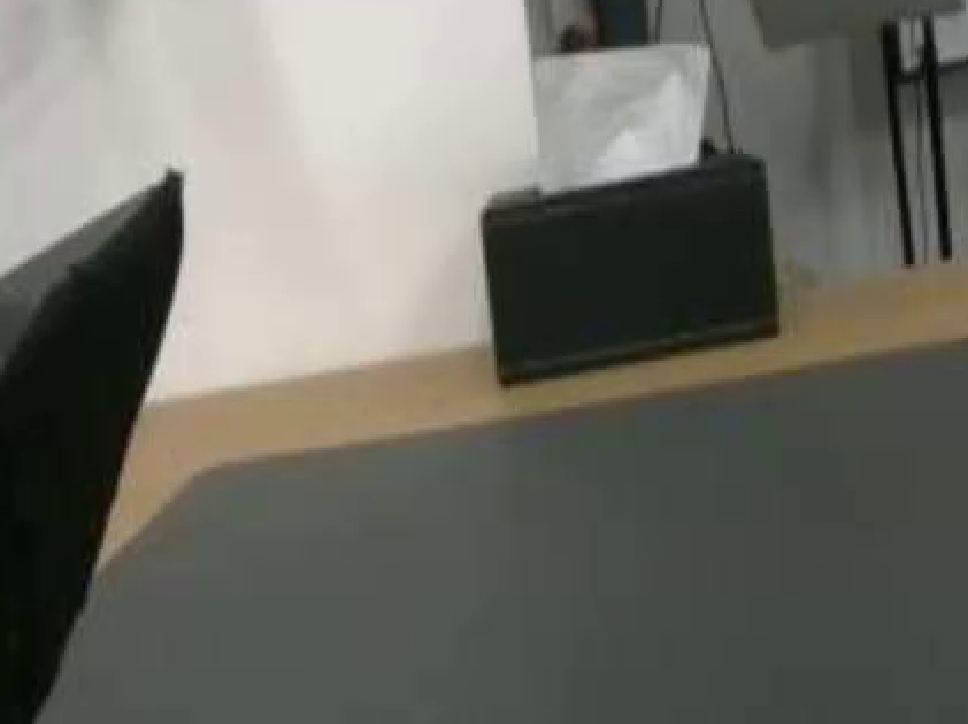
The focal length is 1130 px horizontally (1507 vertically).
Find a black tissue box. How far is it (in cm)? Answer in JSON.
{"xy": [658, 265], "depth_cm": 77.4}
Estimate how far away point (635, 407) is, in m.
0.66
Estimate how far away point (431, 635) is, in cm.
44.2
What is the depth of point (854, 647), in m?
0.37
